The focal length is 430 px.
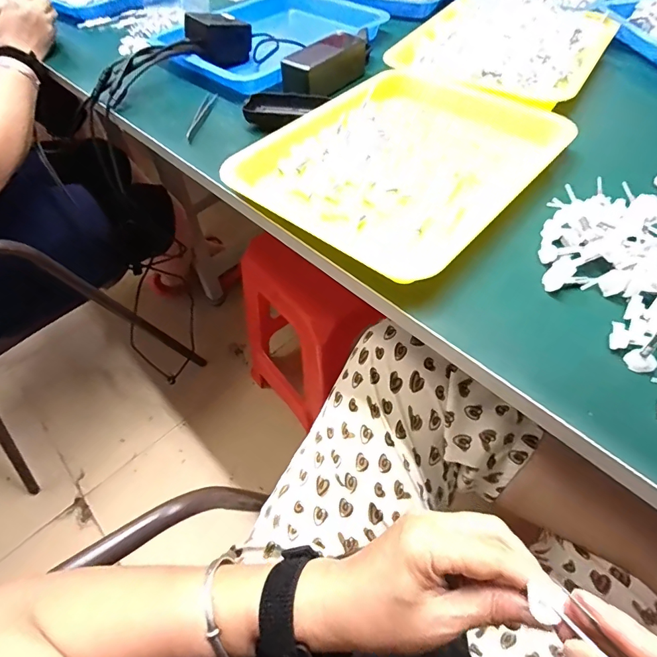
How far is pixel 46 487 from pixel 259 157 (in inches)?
39.79

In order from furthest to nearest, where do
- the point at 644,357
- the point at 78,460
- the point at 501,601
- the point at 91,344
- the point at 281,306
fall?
1. the point at 91,344
2. the point at 78,460
3. the point at 281,306
4. the point at 644,357
5. the point at 501,601

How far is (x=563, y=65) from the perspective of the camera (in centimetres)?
58.3

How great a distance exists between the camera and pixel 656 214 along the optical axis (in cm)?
39.3

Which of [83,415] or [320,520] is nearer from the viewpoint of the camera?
[320,520]

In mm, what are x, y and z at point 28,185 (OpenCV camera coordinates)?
(-506, -242, 718)

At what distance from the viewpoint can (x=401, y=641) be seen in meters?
0.233

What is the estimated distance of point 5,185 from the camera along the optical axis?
0.680 meters

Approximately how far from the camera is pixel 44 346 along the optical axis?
1.266 m

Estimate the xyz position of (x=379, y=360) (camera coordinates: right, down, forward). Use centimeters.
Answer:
(5.6, 3.5, 46.5)

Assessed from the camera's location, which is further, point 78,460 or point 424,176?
point 78,460

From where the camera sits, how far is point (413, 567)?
237 mm

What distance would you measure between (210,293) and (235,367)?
29.4 cm

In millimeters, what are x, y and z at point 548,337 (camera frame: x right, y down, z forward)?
(179, 7, 346)

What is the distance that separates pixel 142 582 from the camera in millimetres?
287

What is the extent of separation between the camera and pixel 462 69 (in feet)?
1.879

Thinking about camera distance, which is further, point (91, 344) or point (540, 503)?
point (91, 344)

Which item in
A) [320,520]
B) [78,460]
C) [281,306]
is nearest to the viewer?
[320,520]

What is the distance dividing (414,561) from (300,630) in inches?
3.15

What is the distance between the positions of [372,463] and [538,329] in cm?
20.5

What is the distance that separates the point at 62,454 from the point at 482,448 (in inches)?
42.45

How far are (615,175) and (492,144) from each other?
133 mm

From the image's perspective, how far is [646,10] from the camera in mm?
666
